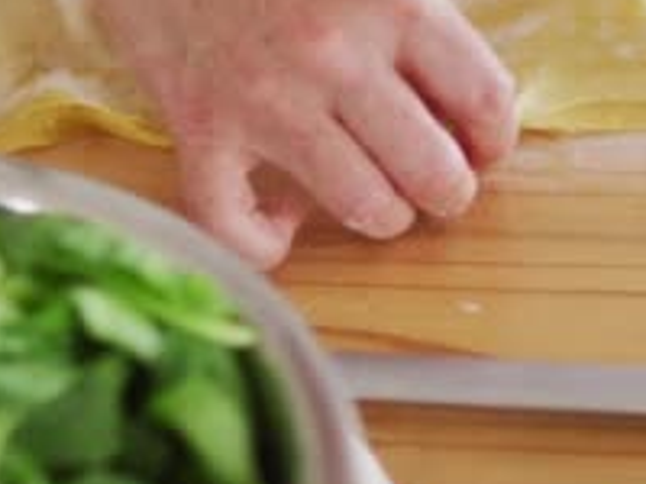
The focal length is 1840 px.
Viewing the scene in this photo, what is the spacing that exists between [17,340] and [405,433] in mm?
214

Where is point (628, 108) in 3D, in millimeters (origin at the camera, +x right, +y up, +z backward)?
(137, 60, -823)

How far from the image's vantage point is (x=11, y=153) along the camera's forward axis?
825mm

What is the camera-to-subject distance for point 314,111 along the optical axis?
741mm

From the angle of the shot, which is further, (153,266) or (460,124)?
(460,124)

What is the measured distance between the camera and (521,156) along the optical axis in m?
0.81

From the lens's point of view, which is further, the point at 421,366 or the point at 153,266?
the point at 421,366

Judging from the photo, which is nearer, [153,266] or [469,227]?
[153,266]

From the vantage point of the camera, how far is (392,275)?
2.44 feet

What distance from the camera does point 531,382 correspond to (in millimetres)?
664

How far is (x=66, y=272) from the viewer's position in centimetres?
51

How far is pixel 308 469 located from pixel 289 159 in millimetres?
288

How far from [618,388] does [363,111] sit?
0.52 feet

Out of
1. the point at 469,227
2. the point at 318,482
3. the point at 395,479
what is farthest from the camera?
the point at 469,227

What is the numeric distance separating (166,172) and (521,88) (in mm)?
164

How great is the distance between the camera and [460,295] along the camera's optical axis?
73 cm

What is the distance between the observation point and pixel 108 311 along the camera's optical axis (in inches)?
19.3

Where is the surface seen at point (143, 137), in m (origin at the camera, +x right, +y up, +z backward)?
(-0.08, 0.05, -0.82)

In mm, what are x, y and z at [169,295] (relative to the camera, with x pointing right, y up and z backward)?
(-42, -15, -505)

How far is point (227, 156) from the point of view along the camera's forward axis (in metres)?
0.76

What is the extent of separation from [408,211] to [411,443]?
0.40ft

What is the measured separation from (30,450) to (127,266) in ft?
0.21

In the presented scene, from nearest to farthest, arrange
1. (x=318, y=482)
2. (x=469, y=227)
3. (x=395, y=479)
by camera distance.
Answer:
(x=318, y=482), (x=395, y=479), (x=469, y=227)
